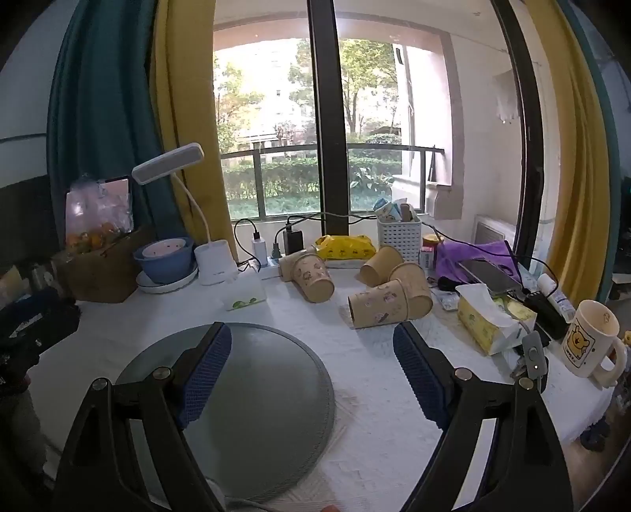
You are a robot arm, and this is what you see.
Input: Turn the picture a full 360 degrees. Is the cartoon-printed cup at pixel (382, 305) now to the right or left of the phone at pixel (480, 271)?
Output: left
Input: Suppose the image is mirrored across its vertical midline. Is the phone at pixel (480, 271) then right or left of centre?
Output: left
Input: Would the yellow tissue pack at pixel (331, 246) need a longer hook than the cartoon-printed cup at pixel (382, 305) to pull it in to the camera?
Output: yes
